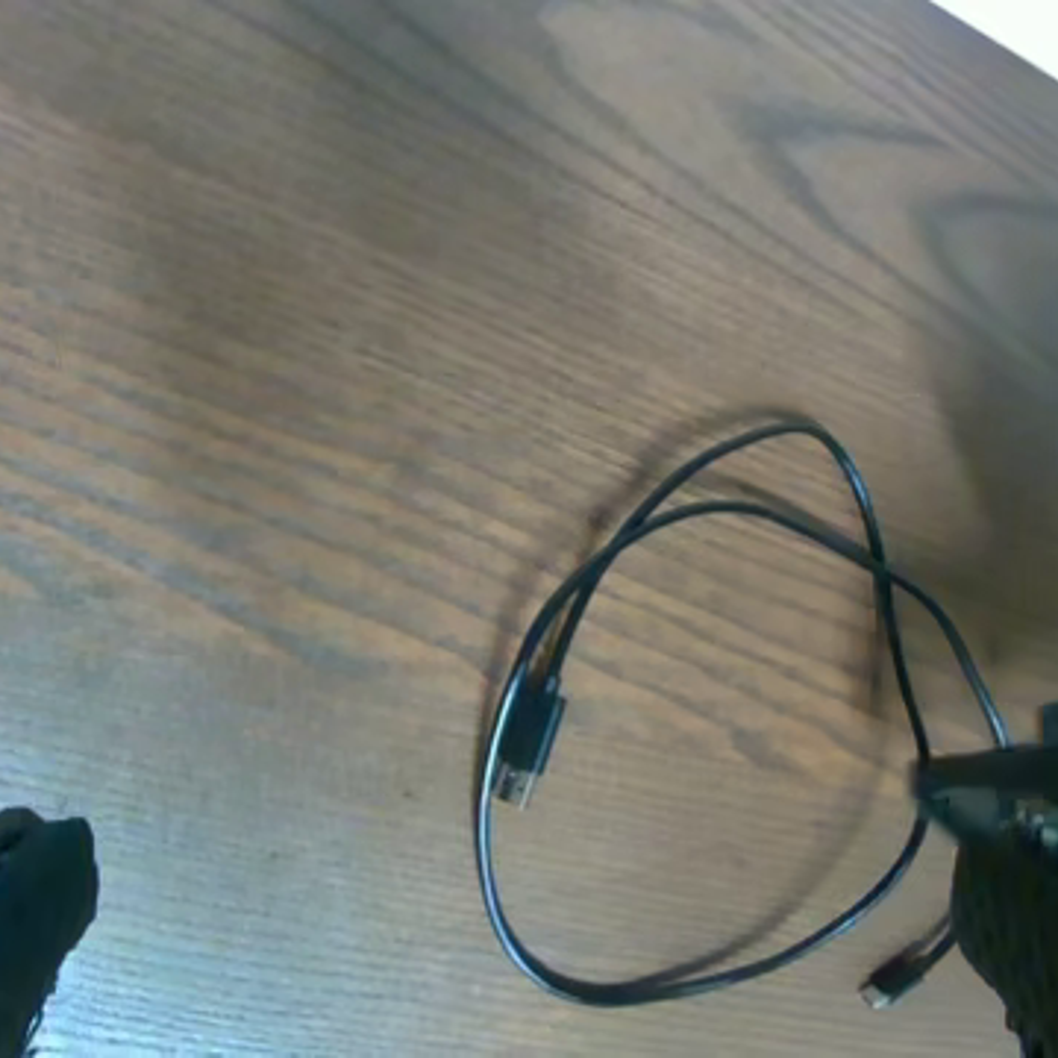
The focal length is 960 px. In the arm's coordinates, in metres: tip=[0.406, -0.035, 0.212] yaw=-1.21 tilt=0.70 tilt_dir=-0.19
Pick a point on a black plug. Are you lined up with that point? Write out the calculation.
Black plug: pixel (536, 715)
Where the gripper would land if it went straight down: (242, 714)
Offset right in the image ≈ 0.098 m
Offset up in the image ≈ -0.002 m
Image right, in the arm's axes = (cos(yaw), sin(yaw)) = (cos(-1.21), sin(-1.21)) = (0.353, -0.936)
Image up, in the arm's axes = (-sin(yaw), cos(yaw)) = (0.936, 0.353)
Move = offset right × image right + offset up × image up = 0.098 × (0.353, -0.936) + (-0.002) × (0.936, 0.353) = (0.033, -0.092) m
Target = tip + move = (0.406, -0.035) + (0.033, -0.092) = (0.439, -0.127) m
Length of the move = √(0.033² + (-0.092)²) = 0.098 m
Lined up (within 0.02 m)? 0.098 ≥ 0.02, so no
